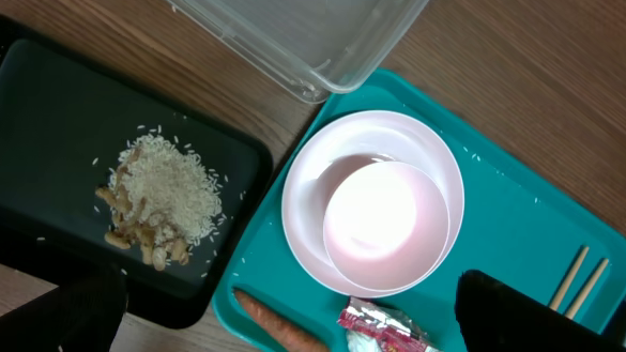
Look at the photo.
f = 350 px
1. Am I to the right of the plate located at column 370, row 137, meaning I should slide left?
no
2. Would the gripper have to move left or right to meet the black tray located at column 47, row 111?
left
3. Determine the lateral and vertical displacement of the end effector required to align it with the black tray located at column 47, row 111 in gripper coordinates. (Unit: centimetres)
left 22.4 / down 2.7
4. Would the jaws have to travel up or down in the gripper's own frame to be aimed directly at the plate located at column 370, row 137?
down
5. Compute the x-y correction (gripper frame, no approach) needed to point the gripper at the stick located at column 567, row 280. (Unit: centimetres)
right 31.6 / down 22.5
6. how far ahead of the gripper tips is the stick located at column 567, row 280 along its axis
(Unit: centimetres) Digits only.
22.3
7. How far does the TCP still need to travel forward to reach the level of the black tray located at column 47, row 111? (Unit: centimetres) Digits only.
23.2
